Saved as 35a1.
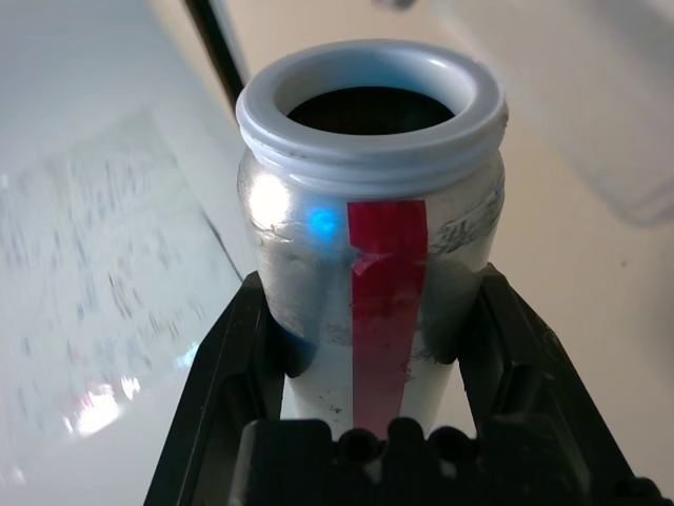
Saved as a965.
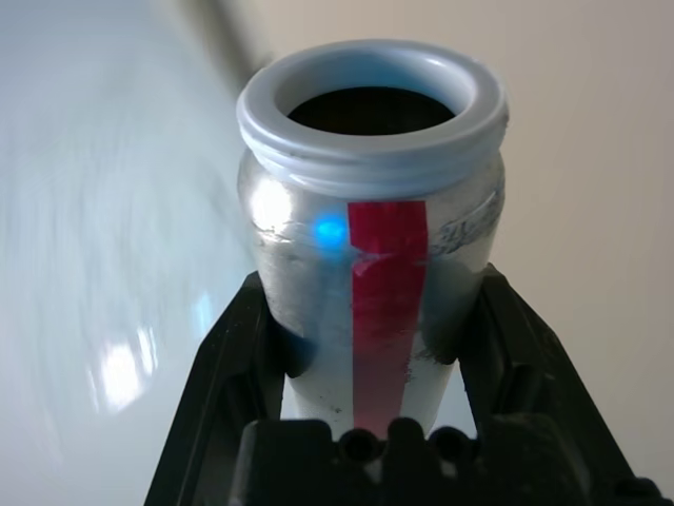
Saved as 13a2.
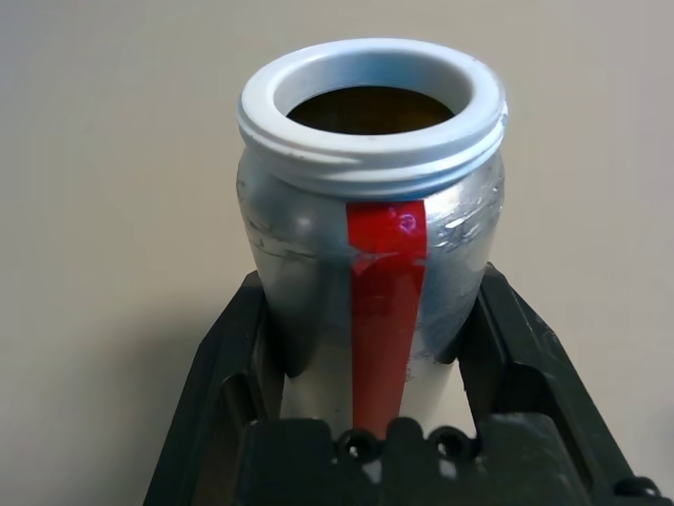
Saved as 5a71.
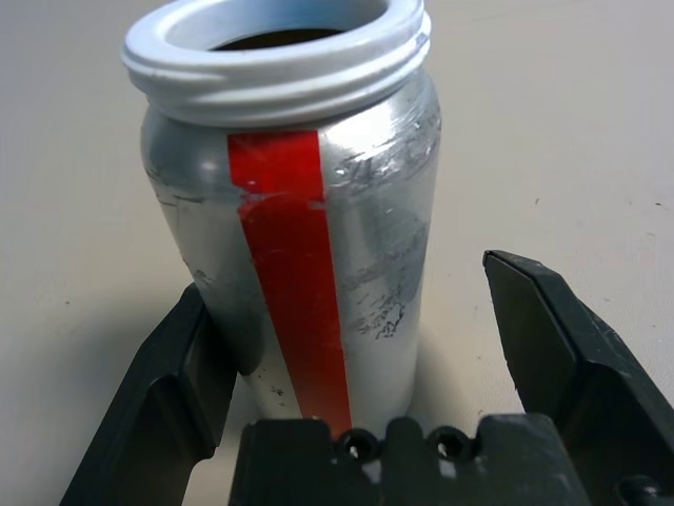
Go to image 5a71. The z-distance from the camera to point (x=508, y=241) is 15 centimetres.
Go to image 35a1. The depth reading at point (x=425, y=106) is 8 centimetres.
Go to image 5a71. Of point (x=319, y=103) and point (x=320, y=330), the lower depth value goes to point (x=319, y=103).
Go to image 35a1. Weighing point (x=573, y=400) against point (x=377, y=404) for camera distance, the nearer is point (x=573, y=400).
